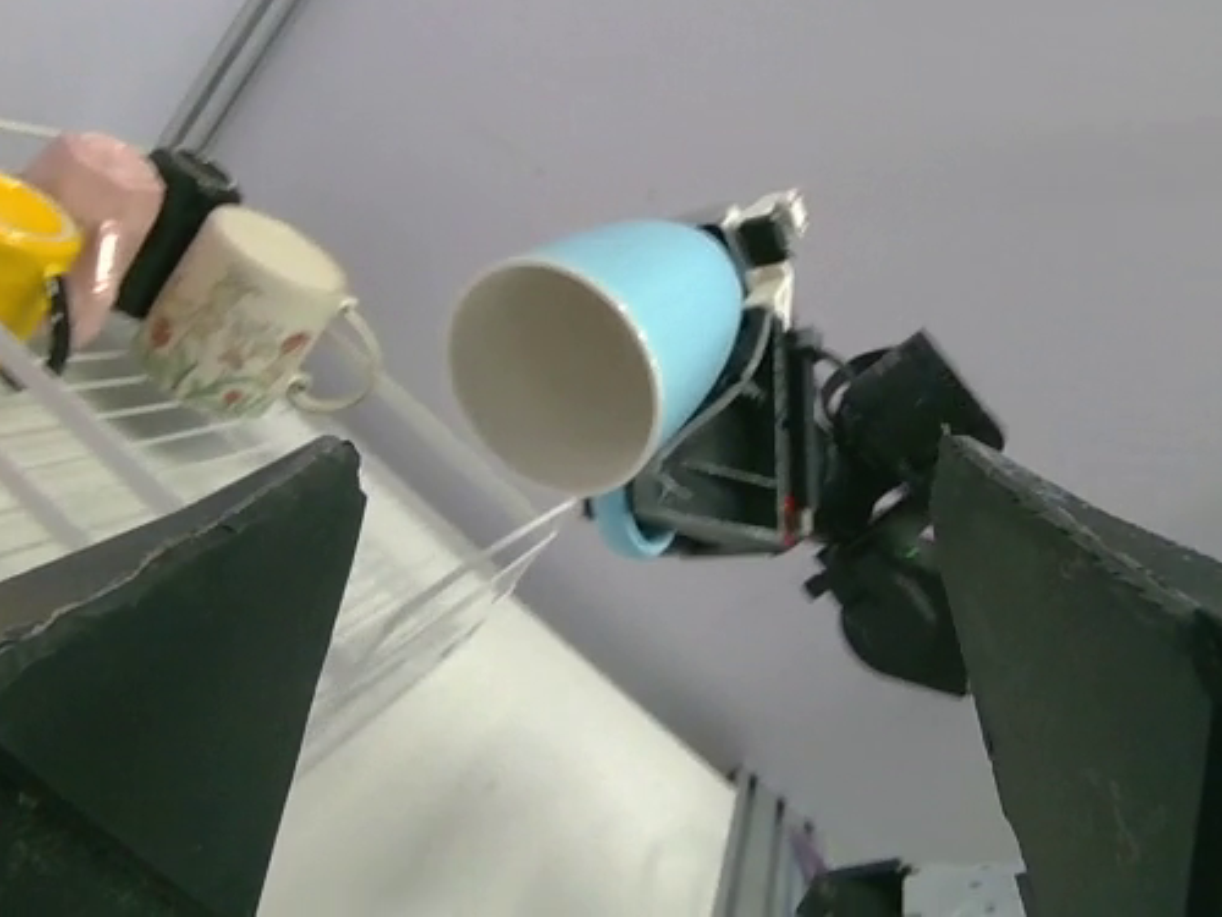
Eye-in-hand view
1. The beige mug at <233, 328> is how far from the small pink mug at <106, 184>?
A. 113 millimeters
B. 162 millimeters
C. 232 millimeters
A
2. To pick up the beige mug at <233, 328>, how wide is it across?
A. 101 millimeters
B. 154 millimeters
B
